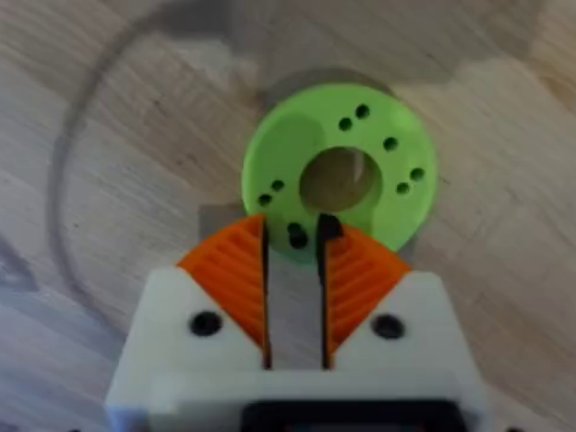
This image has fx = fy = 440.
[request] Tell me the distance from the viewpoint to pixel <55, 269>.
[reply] ~22.3 centimetres.
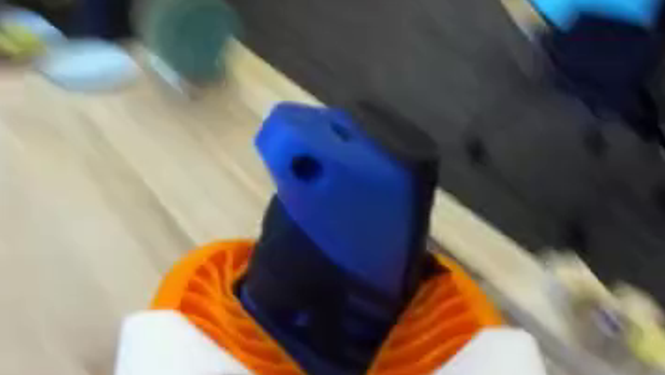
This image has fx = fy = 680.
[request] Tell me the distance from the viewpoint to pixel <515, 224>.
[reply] ~216.7 centimetres.
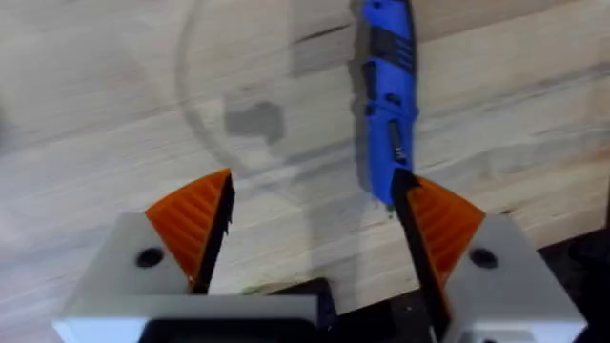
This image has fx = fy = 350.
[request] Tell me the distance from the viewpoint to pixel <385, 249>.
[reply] ~43.7 centimetres.
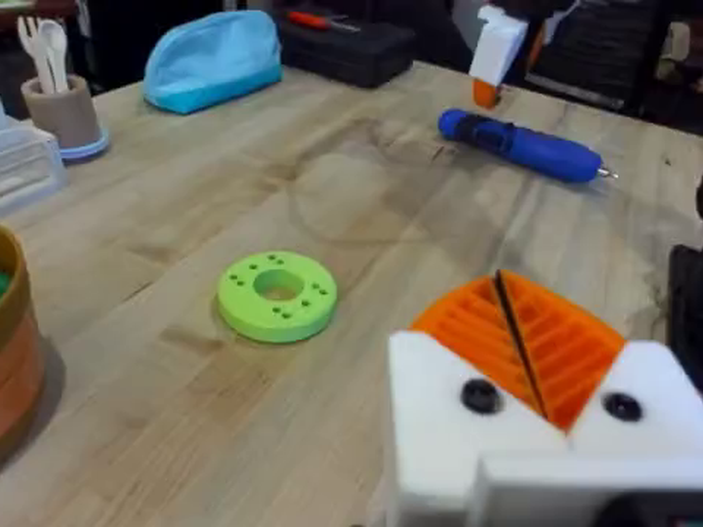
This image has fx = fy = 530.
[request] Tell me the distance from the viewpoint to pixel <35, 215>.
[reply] ~47.4 centimetres.
